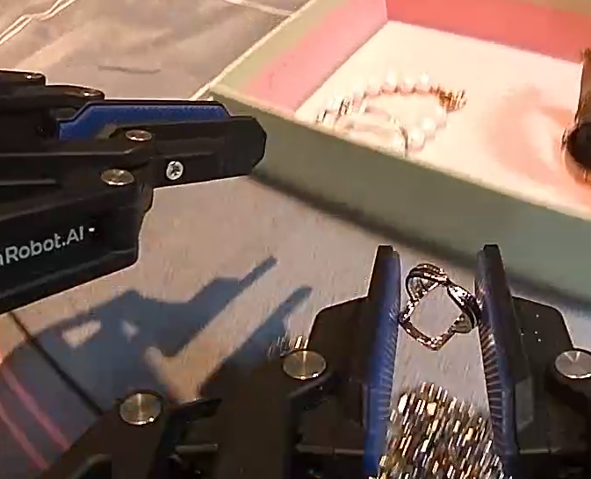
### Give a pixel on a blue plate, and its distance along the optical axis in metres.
Can't see any blue plate

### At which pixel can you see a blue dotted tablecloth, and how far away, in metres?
No blue dotted tablecloth in this image

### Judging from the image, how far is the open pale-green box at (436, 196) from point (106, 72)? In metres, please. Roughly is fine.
Approximately 0.30 metres

